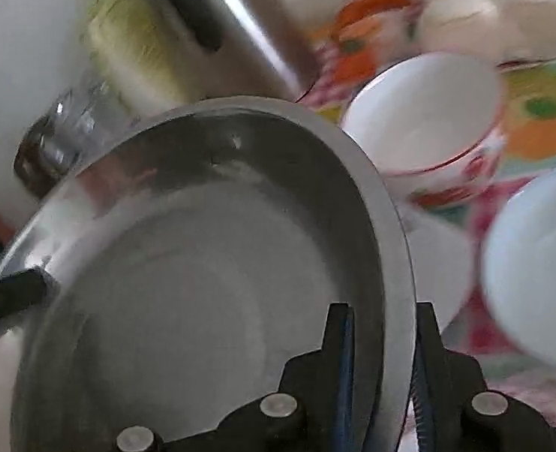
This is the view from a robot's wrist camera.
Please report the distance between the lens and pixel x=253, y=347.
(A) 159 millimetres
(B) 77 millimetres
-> (A) 159 millimetres
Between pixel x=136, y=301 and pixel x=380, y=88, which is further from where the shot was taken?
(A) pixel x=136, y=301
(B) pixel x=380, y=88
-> (B) pixel x=380, y=88
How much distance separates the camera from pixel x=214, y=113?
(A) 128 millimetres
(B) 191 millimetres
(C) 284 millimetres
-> (B) 191 millimetres
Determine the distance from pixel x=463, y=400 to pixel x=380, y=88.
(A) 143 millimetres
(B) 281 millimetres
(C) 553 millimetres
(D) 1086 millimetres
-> (B) 281 millimetres
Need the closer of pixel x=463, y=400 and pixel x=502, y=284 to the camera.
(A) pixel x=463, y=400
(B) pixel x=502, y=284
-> (A) pixel x=463, y=400
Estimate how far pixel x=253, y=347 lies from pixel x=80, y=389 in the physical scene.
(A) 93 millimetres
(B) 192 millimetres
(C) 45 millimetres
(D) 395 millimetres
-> (A) 93 millimetres
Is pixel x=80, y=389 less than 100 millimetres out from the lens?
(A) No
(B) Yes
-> (A) No
